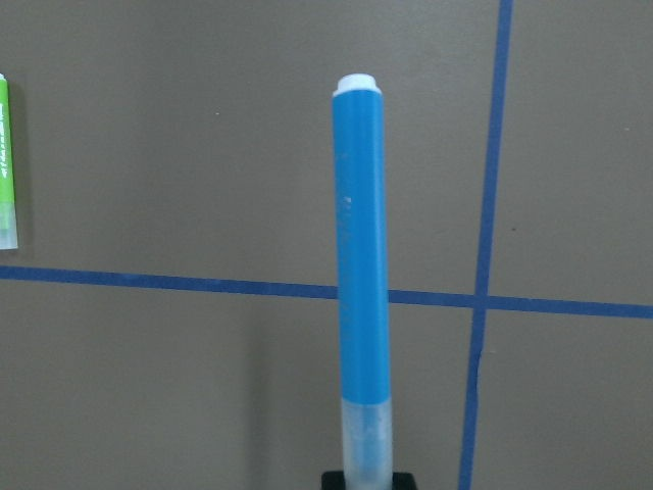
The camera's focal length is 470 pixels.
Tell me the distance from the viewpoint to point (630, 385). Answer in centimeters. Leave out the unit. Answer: 37.2
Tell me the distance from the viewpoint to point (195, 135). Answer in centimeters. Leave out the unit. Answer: 36.6
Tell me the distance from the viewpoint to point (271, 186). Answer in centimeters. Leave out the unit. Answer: 36.8
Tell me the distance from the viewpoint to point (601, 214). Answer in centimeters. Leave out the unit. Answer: 37.2
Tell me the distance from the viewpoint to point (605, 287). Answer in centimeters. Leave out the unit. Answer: 37.2
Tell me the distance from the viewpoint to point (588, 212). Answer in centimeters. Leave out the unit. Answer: 37.2
